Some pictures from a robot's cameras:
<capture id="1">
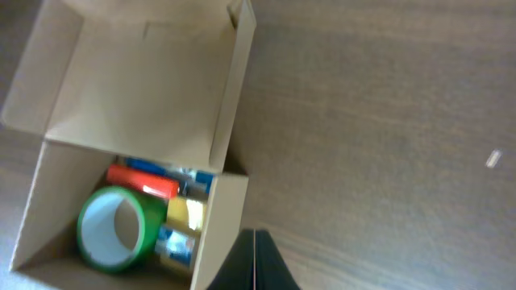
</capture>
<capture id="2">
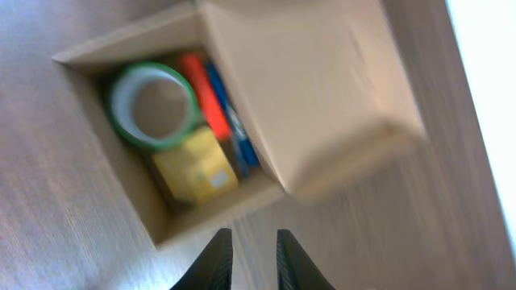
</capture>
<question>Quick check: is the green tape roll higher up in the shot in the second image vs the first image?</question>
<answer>yes</answer>
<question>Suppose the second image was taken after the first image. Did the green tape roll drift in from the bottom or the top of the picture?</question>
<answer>the bottom</answer>
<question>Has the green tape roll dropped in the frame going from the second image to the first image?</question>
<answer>yes</answer>
